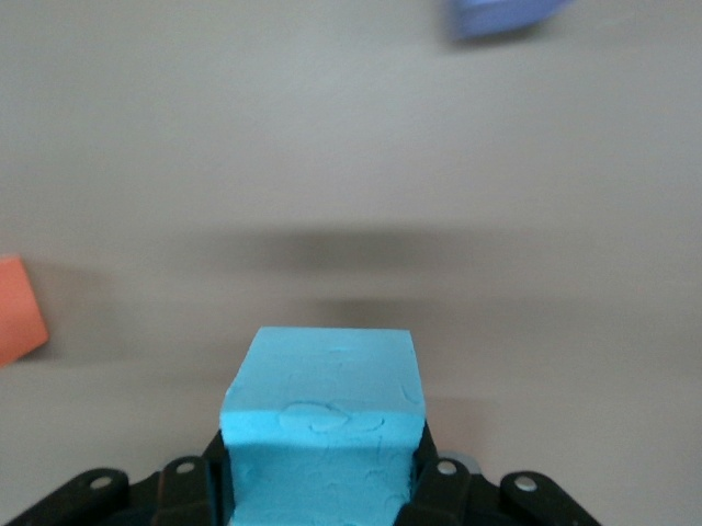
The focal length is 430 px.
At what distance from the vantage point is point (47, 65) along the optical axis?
260 mm

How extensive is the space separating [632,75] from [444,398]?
25.0cm

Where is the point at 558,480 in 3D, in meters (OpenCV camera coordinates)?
(0.164, 0.171, 0.337)

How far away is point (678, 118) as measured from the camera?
272 millimetres

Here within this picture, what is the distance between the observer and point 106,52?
258 millimetres

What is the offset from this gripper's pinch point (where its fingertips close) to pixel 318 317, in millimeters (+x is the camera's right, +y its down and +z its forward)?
(-15, -27, 137)

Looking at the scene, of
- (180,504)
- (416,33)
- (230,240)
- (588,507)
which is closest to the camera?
(180,504)

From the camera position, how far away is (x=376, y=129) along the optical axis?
0.890 feet

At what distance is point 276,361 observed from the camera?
142 millimetres

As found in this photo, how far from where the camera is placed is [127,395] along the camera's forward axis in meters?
0.314

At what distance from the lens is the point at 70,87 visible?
263 mm

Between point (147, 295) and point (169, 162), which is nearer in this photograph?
point (169, 162)

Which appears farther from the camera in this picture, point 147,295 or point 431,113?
point 147,295

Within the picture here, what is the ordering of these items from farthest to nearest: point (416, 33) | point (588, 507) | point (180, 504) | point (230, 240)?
point (588, 507) > point (230, 240) > point (416, 33) > point (180, 504)

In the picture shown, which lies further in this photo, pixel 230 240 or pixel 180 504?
pixel 230 240

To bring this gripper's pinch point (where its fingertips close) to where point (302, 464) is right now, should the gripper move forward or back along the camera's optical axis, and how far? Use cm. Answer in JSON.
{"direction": "back", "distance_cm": 4.7}

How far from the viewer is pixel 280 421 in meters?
0.115

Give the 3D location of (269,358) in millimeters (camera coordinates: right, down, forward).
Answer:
(-29, 31, 144)

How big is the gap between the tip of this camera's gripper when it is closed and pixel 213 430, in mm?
196

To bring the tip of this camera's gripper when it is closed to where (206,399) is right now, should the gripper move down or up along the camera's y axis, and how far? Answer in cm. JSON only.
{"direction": "down", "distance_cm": 3.6}

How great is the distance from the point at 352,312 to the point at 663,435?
0.862 ft

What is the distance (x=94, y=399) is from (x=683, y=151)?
0.448 metres

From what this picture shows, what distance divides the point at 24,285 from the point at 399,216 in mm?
260

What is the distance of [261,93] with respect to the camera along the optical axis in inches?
10.44

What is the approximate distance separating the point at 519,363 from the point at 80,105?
1.130 feet

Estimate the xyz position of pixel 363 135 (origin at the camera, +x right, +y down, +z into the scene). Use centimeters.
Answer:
(0.6, -8.5, 27.2)

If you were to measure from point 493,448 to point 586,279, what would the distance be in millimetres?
147
